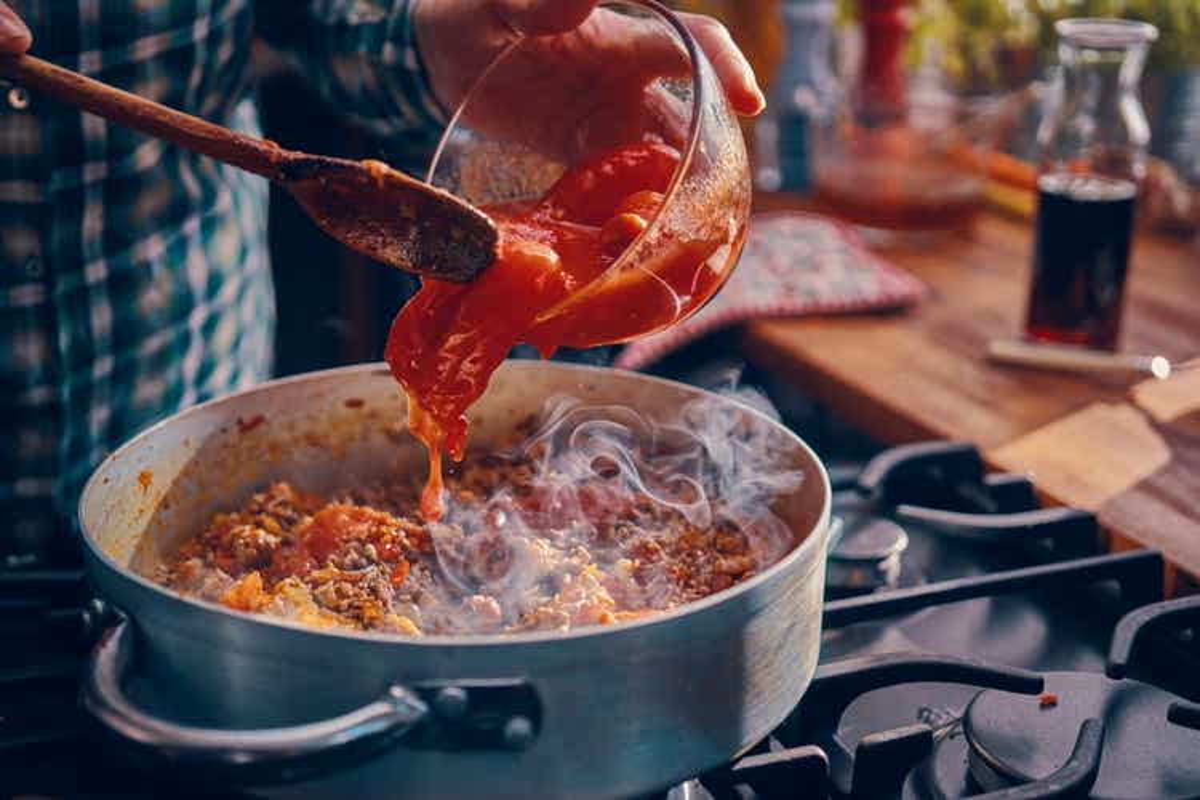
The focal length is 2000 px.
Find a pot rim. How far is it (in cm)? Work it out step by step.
Location: (461, 640)
Opposite edges: (77, 512), (820, 532)
Size in the image = √((820 − 77)² + (532 − 512)²) = 743 px
Physical size ≈ 27.3 cm
Depth = focal length × physical size / size in the image = 2000 × 27.3 / 743 = 73.5 cm
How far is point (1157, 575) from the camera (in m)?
0.920
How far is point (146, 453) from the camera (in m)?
0.855
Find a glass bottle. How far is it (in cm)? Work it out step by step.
Location: (1090, 183)
Opposite edges: (1071, 343), (1106, 20)
Size in the image = √((1106 − 1071)² + (343 − 20)²) = 325 px
Physical size ≈ 19.2 cm
Depth = focal length × physical size / size in the image = 2000 × 19.2 / 325 = 118.2 cm
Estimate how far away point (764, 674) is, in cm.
73.3
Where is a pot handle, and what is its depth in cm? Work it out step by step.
Location: (317, 738)
Opposite edges: (84, 706), (538, 728)
Size in the image = √((538 − 84)² + (728 − 706)²) = 455 px
Physical size ≈ 15.3 cm
Depth = focal length × physical size / size in the image = 2000 × 15.3 / 455 = 67.3 cm
